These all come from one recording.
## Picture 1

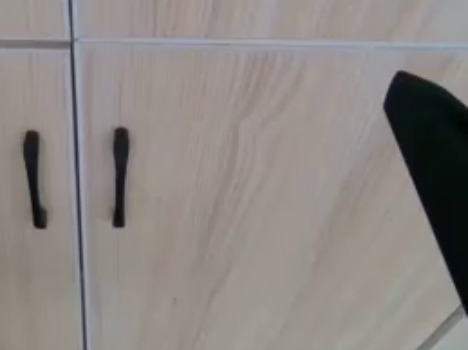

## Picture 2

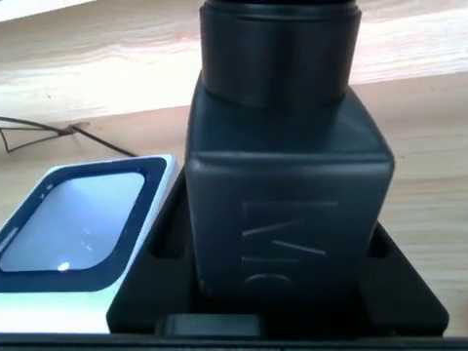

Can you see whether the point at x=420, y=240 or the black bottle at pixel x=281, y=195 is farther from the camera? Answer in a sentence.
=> The point at x=420, y=240 sits farther back.
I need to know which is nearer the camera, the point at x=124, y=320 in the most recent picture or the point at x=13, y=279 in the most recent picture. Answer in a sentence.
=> The point at x=124, y=320 in the most recent picture is the nearer one.
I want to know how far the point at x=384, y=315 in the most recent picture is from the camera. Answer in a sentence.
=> It's about 0.066 meters away.
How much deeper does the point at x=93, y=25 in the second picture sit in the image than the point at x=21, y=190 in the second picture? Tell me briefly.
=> 0.088 meters.
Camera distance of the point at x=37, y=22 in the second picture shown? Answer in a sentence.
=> The depth is 0.453 meters.
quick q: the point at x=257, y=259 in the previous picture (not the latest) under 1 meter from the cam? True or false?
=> True.
